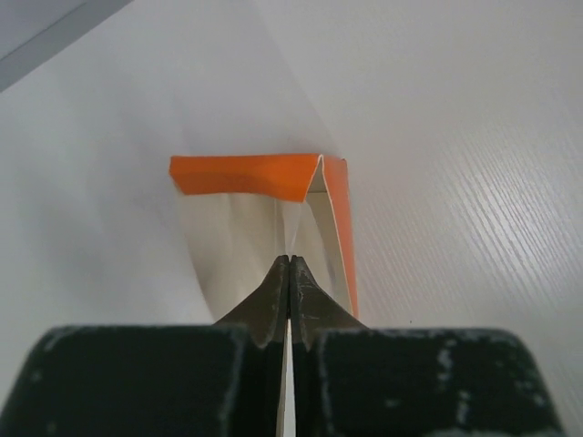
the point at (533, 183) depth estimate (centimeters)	22.4
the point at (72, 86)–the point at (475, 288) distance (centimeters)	31.7
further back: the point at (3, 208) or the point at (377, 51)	point at (3, 208)
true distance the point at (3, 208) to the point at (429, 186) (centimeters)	31.9
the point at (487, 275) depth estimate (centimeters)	23.5
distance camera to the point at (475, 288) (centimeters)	23.7
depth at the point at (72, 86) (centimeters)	25.5
